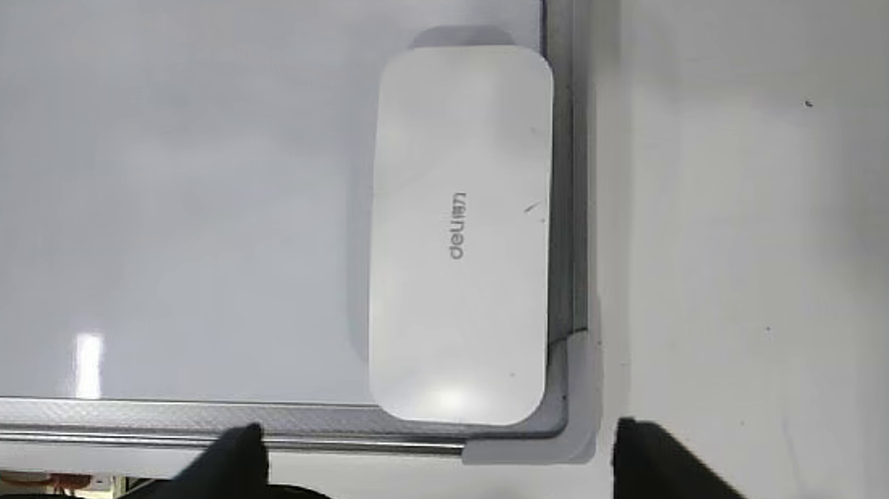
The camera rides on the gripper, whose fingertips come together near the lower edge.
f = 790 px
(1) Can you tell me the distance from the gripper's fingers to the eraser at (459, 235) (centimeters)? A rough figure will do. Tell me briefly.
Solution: Something like 15 centimetres.
